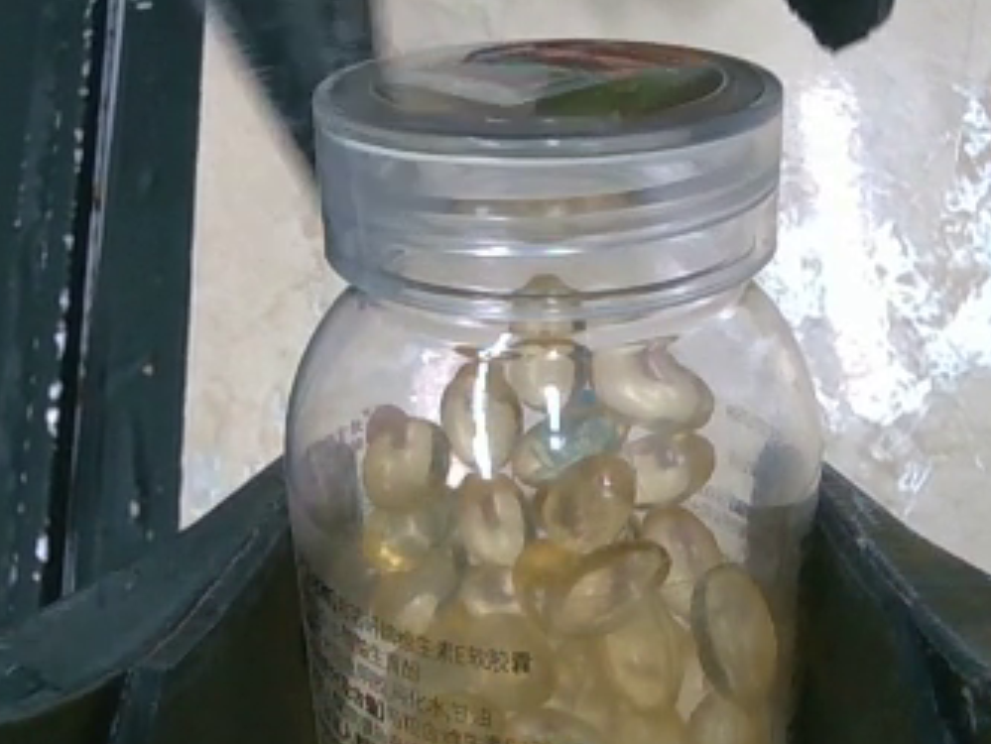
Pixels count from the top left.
<question>How far are the gripper fingertips from the pill bottle at (557, 409)?</question>
<answer>6.0 centimetres.</answer>
